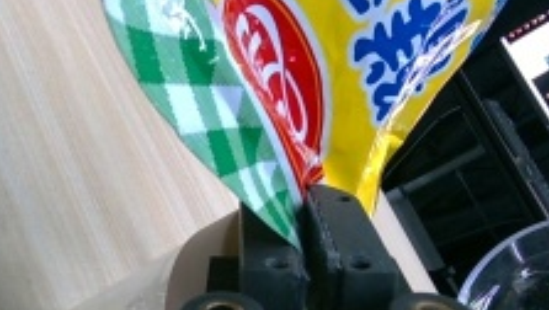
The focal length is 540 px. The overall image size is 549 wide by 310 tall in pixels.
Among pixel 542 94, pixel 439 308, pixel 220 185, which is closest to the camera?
pixel 439 308

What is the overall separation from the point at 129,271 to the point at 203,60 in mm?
166

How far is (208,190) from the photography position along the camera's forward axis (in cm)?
30.5

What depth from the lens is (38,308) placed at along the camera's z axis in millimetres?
175

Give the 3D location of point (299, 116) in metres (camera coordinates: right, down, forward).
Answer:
(0.004, -0.007, 0.102)

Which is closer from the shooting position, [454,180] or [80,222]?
[80,222]

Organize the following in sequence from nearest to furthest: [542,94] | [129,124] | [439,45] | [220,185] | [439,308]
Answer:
[439,308], [439,45], [129,124], [220,185], [542,94]

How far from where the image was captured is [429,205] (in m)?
2.10

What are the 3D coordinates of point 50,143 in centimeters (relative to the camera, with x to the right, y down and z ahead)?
(-9.4, -0.5, 22.1)

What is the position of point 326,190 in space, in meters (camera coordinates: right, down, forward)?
(0.010, 0.007, 0.109)

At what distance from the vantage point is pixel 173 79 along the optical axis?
71 millimetres

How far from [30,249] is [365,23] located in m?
0.14

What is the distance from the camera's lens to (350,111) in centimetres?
11.7

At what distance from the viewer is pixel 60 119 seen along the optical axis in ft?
0.77

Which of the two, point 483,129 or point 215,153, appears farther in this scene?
point 483,129

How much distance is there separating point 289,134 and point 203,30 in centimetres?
2.9

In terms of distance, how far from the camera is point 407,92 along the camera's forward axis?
139 millimetres

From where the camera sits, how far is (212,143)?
78mm

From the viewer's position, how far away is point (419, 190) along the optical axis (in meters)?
1.79

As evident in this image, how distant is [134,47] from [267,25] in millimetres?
50

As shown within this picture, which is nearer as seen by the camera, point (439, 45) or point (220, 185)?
point (439, 45)

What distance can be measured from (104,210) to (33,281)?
53 millimetres

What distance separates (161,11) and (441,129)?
6.461 ft
